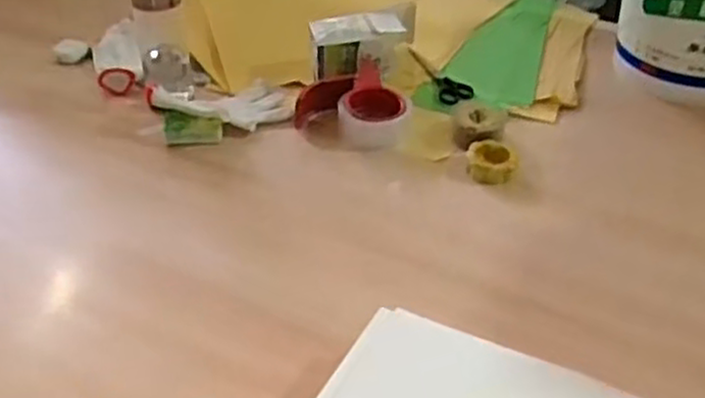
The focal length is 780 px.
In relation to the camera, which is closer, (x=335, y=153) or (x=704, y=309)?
(x=704, y=309)

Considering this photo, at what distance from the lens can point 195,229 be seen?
2.944 feet

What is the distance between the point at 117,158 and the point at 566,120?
0.61m

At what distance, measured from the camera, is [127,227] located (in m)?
0.90

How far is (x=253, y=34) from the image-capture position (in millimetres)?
1183

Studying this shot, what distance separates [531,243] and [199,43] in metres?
0.59

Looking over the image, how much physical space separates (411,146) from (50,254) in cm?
45.9

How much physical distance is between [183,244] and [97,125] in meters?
0.28

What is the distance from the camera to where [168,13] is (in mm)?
1081

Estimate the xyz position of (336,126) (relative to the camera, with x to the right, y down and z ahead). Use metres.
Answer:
(-0.022, -0.099, 1.054)

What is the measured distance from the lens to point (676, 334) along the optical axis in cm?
79.6

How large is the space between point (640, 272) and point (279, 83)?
572 millimetres

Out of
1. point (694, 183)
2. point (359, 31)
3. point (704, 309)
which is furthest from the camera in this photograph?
point (359, 31)

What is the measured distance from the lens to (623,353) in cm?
77.4

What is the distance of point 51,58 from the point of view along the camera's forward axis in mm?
1211

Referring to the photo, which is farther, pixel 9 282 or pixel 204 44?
pixel 204 44

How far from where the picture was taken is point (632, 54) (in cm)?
115.2

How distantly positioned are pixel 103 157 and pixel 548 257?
0.57 meters

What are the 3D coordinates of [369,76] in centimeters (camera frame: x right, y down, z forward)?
(2.4, -16.9, 106.3)

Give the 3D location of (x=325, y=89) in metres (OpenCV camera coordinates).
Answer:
(-0.036, -0.147, 1.040)

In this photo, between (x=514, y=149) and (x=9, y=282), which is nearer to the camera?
(x=9, y=282)

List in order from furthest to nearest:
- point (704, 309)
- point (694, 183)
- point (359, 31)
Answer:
point (359, 31), point (694, 183), point (704, 309)

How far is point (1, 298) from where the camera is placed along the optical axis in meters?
0.82
